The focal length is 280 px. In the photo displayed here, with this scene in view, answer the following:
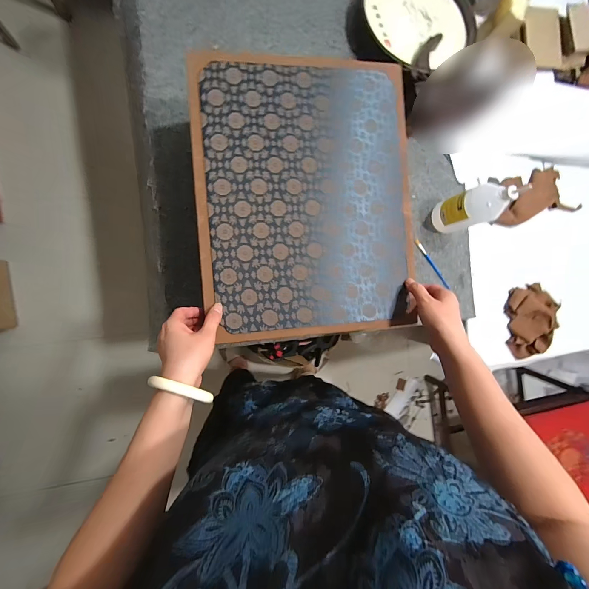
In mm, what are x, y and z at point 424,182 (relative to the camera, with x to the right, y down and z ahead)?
(314, -271, 680)

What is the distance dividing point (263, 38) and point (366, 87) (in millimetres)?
317

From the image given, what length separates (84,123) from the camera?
4.084ft

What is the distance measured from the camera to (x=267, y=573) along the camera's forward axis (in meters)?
0.161

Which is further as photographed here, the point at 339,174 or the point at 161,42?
the point at 161,42

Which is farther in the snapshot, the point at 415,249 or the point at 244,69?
the point at 415,249

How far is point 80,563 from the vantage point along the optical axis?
262 millimetres

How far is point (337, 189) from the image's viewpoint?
46.2cm

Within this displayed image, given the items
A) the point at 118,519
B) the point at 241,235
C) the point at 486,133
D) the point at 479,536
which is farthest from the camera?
the point at 486,133

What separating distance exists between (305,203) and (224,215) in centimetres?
12.8

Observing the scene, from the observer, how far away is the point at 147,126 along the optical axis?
0.569m

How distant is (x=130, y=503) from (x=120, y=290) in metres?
1.386

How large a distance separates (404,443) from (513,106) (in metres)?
0.965

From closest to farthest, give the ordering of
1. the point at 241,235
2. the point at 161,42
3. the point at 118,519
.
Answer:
the point at 118,519 < the point at 241,235 < the point at 161,42

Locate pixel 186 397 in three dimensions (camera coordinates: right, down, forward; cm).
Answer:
(-12.9, 12.3, 33.6)

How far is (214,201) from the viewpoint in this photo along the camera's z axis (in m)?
0.428

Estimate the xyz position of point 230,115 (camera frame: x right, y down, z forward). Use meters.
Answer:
(-0.099, -0.275, 0.433)

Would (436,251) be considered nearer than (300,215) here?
No

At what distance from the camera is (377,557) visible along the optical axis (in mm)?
157

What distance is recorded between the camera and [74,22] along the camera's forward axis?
3.762 feet

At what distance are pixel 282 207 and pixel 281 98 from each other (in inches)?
6.77

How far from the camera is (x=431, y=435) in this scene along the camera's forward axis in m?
1.435

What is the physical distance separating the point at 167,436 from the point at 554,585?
0.330 meters
